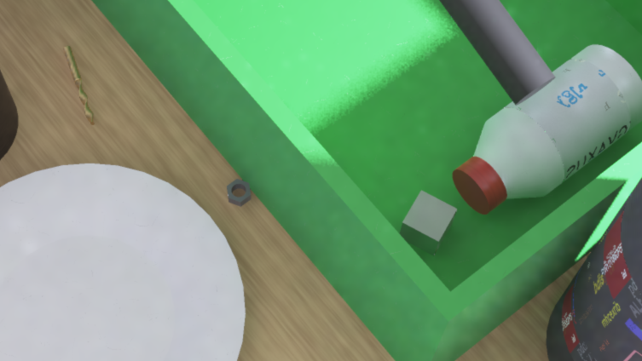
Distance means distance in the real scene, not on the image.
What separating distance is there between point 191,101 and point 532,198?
20.2cm

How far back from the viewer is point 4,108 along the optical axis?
65.8 centimetres

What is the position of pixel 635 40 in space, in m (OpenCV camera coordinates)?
(0.192, -0.085, 0.724)

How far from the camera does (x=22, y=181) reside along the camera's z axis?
0.66m

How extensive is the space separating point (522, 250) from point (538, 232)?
0.01m

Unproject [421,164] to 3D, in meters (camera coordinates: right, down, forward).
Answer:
(0.058, -0.009, 0.685)

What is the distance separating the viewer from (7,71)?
0.70m

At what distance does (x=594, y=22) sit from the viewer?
72.8 centimetres

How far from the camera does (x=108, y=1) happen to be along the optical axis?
0.69 metres

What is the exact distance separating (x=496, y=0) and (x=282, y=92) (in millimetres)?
153

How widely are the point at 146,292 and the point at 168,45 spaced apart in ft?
0.44

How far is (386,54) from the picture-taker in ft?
2.34

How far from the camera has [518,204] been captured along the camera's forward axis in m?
0.68

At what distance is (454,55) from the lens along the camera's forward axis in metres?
0.72

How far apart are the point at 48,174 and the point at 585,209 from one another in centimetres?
29.7

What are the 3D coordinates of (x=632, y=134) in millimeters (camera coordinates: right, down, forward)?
(183, -27, 697)

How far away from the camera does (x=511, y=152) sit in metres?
0.64
